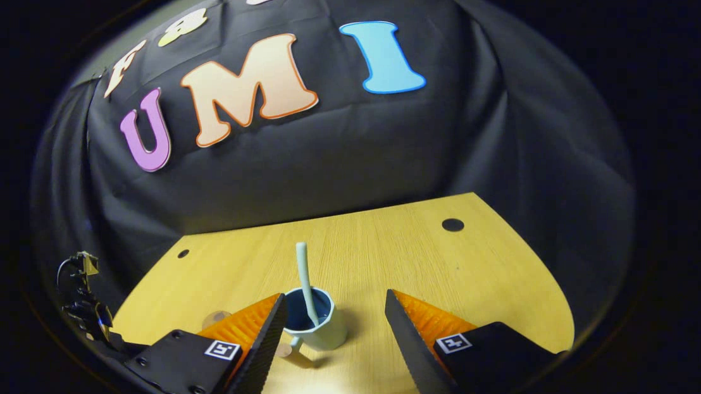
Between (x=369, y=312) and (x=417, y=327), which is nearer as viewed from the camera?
(x=417, y=327)

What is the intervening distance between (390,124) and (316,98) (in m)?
0.204

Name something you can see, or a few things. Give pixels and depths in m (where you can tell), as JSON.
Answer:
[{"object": "cup", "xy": [317, 332], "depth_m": 0.169}, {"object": "toothbrush", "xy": [304, 284]}]

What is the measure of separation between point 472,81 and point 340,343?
781 millimetres

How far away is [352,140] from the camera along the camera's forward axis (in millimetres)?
508

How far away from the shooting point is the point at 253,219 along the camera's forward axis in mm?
601

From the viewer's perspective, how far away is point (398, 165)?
0.544 m

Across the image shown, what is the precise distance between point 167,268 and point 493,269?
93.0cm

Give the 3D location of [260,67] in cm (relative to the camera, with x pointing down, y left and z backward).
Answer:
(-40.4, 23.0, -40.4)

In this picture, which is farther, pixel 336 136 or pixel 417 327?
pixel 336 136

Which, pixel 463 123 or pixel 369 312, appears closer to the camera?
pixel 369 312

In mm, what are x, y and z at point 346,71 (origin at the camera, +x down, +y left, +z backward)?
(-368, 3, -433)

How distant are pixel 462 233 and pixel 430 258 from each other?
113 millimetres

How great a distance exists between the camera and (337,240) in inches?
18.41

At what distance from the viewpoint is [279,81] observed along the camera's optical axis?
429 mm

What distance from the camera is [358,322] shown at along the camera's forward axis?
0.817 feet

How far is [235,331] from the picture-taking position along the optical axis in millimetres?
72

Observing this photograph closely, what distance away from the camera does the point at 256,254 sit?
18.36 inches
